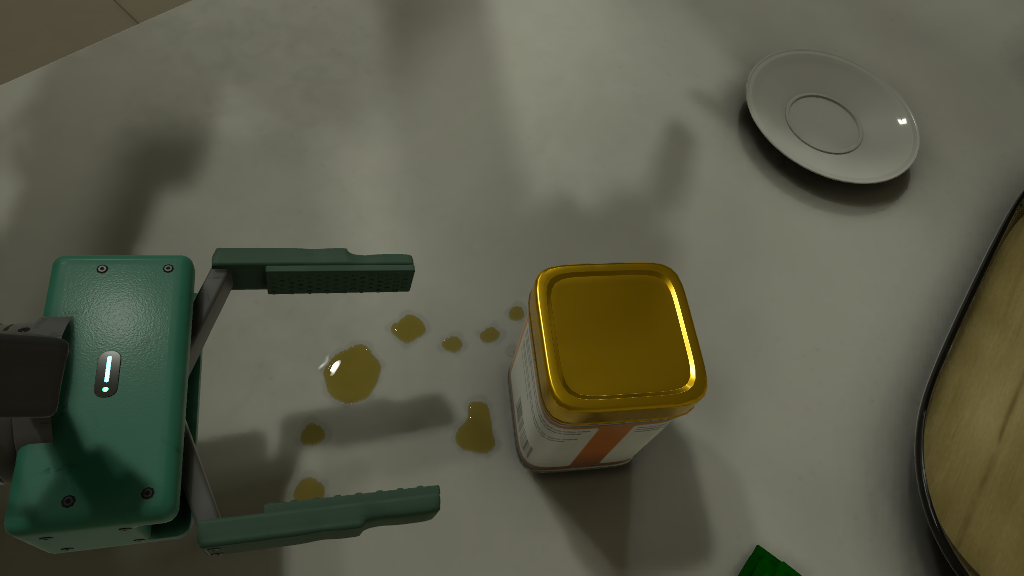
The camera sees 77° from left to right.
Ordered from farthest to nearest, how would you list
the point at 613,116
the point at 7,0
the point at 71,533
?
the point at 7,0, the point at 613,116, the point at 71,533

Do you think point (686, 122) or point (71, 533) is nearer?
point (71, 533)

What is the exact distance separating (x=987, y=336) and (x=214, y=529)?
51.1 cm

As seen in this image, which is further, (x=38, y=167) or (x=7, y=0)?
(x=7, y=0)

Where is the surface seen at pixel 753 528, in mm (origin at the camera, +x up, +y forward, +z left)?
(-143, 385, -143)

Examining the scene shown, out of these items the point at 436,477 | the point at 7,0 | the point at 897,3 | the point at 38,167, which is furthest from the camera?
the point at 7,0

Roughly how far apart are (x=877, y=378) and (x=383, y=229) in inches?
14.02

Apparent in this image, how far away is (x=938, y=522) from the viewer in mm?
360

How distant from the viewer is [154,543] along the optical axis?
34.2 cm

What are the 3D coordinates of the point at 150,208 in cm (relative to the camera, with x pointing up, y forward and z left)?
(5.4, 43.9, 24.5)

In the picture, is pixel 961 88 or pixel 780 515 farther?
pixel 961 88

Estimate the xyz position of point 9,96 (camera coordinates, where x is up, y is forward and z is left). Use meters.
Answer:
(0.139, 0.470, 0.364)

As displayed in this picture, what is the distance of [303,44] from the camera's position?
531mm

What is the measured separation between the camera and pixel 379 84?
1.705ft

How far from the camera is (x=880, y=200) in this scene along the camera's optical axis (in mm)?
526

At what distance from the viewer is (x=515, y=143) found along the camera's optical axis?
0.507 metres

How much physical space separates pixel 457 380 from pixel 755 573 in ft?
0.670

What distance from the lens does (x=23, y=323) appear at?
0.254m

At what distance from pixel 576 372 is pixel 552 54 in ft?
1.181

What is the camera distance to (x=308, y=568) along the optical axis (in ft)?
1.133

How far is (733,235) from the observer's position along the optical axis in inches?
19.28

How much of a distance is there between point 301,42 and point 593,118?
9.74 inches

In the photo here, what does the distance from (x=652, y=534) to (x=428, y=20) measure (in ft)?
1.465
